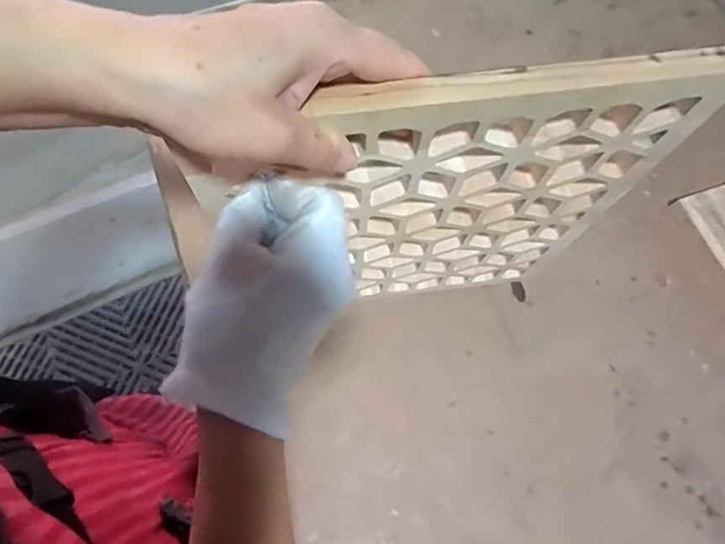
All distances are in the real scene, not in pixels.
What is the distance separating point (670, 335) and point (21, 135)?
180.6cm

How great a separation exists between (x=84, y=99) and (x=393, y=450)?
0.392m

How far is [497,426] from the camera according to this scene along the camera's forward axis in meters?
0.483

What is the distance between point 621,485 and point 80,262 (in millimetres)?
1406

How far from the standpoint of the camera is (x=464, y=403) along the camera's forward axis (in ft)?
1.591

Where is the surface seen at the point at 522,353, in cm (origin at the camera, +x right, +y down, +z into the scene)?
(15.9, 8.0, 50.2)

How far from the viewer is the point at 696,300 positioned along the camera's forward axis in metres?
0.522

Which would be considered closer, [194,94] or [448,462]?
[194,94]

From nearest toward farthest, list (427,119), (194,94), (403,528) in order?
(194,94) → (427,119) → (403,528)

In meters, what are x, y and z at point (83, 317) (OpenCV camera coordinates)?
(-0.794, 0.128, 1.345)

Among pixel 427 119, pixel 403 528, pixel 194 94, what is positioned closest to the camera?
pixel 194 94

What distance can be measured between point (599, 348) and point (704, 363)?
0.102 m

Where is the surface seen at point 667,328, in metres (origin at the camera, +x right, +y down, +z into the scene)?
(0.306, 0.056, 0.515)

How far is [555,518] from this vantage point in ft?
1.501

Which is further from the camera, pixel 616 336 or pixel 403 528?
pixel 616 336

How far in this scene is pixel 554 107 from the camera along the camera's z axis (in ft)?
0.804

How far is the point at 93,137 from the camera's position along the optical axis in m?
1.523

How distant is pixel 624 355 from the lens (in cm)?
50.5

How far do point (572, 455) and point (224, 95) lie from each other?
1.480 feet

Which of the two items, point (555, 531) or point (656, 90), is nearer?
point (656, 90)

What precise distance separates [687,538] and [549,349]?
7.49 inches

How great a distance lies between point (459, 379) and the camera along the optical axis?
49.0cm

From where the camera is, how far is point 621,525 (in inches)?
17.87
